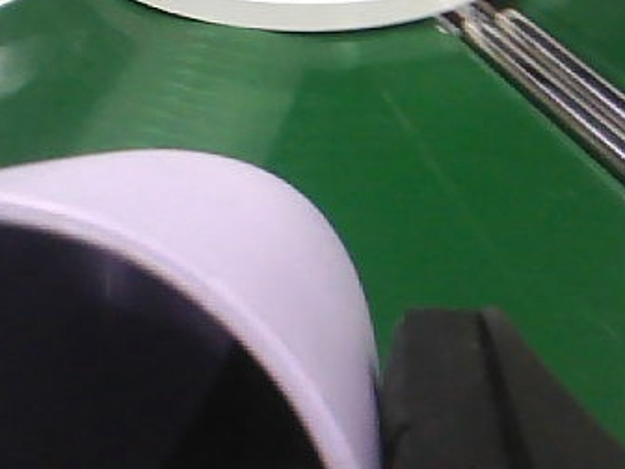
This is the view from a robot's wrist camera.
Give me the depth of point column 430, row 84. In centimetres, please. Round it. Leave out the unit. 78
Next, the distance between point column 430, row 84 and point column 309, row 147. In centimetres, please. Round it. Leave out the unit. 13
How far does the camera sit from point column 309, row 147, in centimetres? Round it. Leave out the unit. 73
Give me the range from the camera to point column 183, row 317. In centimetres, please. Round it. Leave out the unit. 18
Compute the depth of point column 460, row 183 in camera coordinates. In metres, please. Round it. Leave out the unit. 0.70
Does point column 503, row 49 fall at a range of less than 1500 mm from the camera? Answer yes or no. yes
